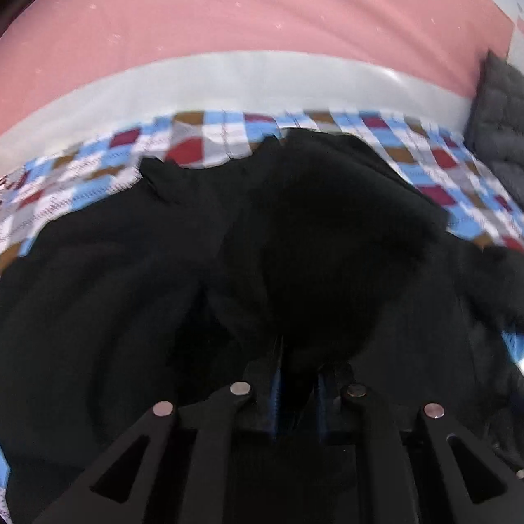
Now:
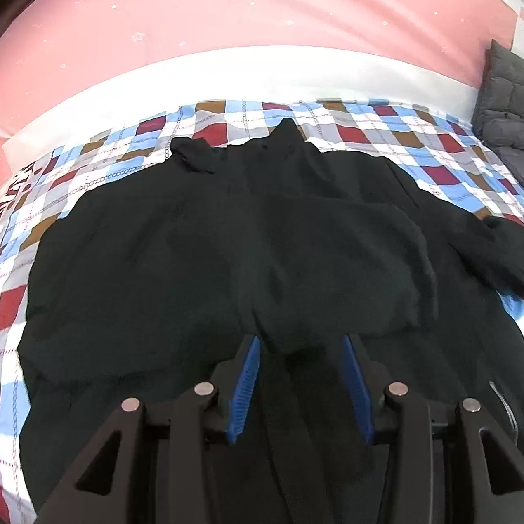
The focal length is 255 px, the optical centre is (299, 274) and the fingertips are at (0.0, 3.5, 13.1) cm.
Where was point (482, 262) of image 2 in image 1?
[493, 305]
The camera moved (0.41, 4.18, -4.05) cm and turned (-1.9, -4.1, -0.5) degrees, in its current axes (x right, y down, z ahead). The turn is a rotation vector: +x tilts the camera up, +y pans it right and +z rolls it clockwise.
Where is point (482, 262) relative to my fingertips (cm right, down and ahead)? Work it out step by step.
In image 1: (493, 305)
Lens distortion: too large to triangulate
Depth ≈ 23.2 cm
Right of the camera ≈ 20.7 cm
Down from the camera ≈ -1.4 cm
From the fingertips = (right, down, depth) - fingertips = (20.7, -1.4, 23.2) - (0.0, 3.5, 13.1) = (20.7, -4.9, 10.1) cm
Is that point where the fingertips would close? no
